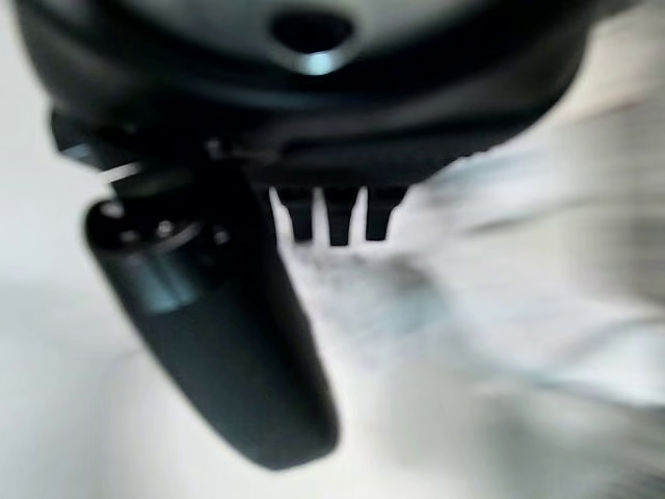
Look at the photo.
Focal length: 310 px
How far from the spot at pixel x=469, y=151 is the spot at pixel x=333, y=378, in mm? 199 millimeters
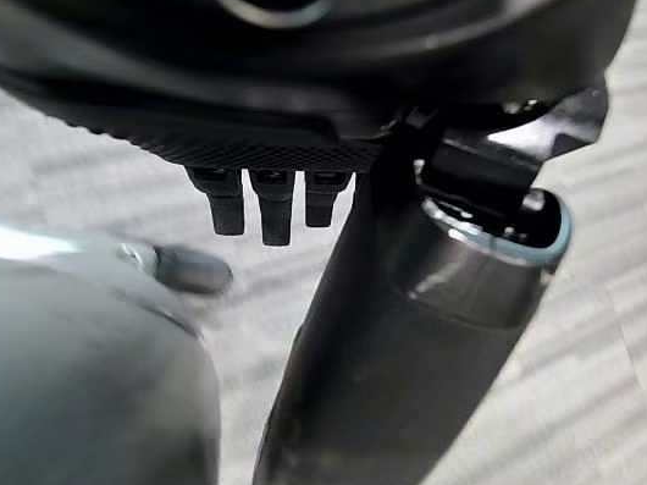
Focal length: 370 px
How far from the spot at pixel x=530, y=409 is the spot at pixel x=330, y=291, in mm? 802 millimeters
